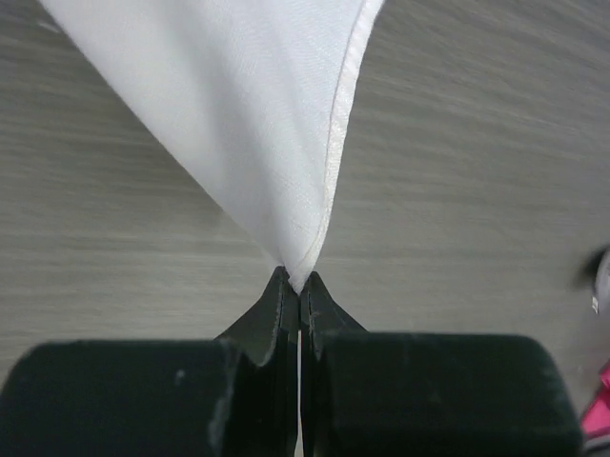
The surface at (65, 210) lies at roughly 16.2 cm from the camera.
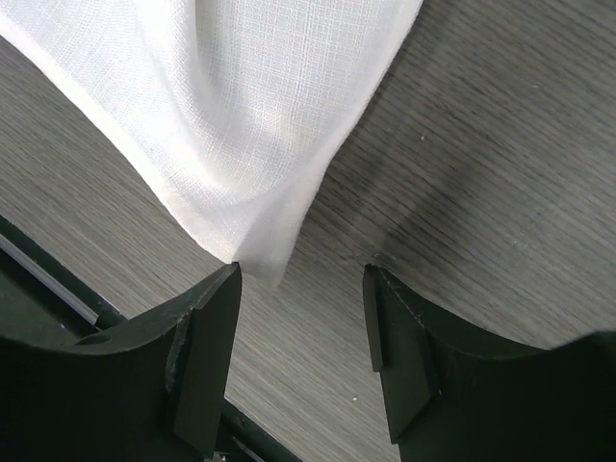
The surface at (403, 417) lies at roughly 9.5 cm from the camera.
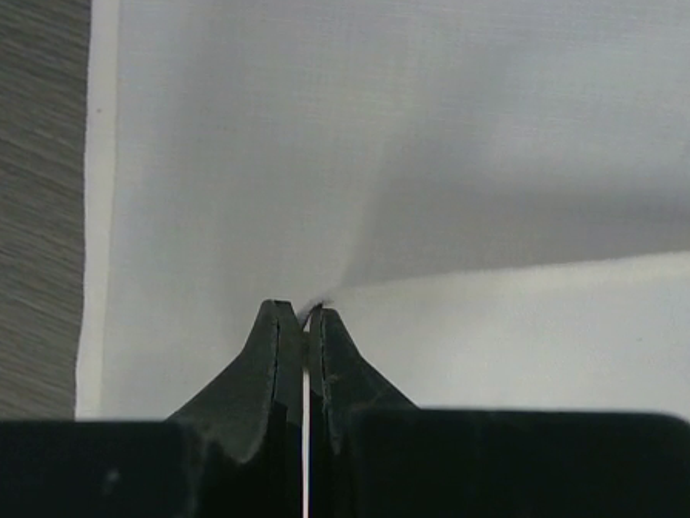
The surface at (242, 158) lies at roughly 20.5 cm from the camera.
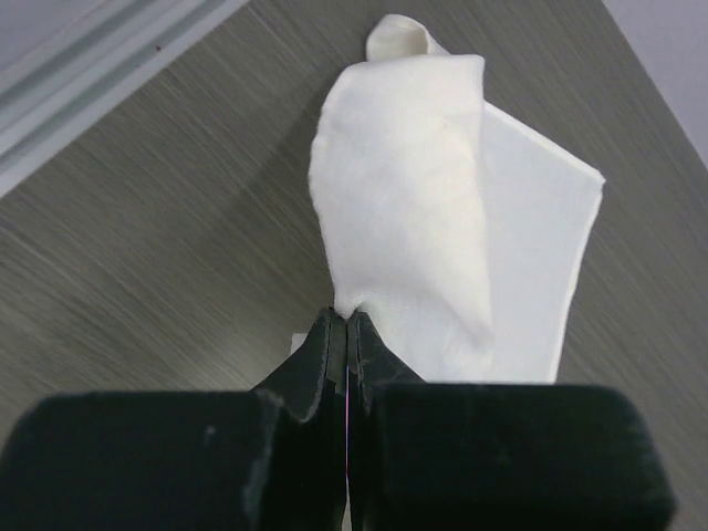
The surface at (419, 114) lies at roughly 33.9 cm from the camera.
